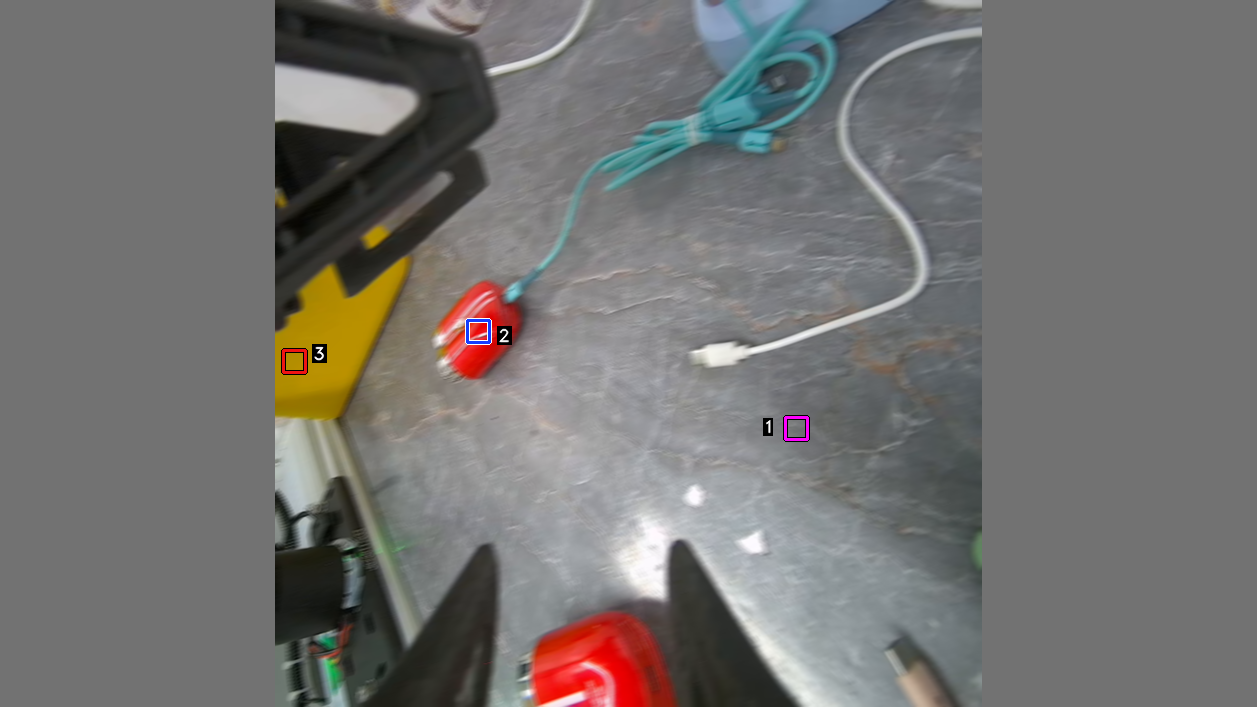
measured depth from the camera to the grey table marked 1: 16.5cm.
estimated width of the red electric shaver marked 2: 6.9cm.
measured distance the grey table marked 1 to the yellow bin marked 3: 44.5cm.
